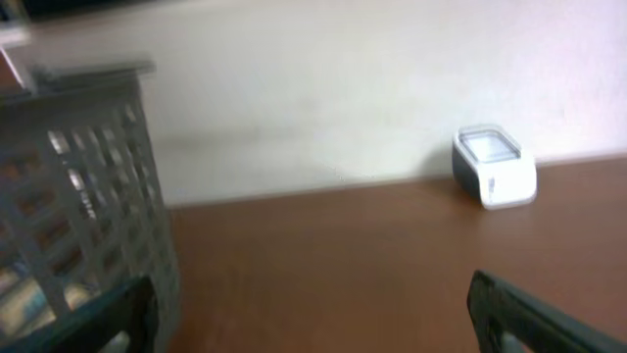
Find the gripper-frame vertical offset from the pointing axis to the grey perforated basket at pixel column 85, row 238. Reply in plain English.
Move 63 mm down.

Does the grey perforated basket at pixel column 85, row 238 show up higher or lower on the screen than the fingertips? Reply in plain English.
In the camera image, the grey perforated basket at pixel column 85, row 238 appears higher than the fingertips.

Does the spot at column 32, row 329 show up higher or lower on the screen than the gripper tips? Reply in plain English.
In the frame, the spot at column 32, row 329 appears lower than the gripper tips.

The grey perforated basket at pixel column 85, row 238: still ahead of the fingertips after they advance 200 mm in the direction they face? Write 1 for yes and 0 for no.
0

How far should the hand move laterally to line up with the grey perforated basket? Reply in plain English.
Should be 160 mm left.

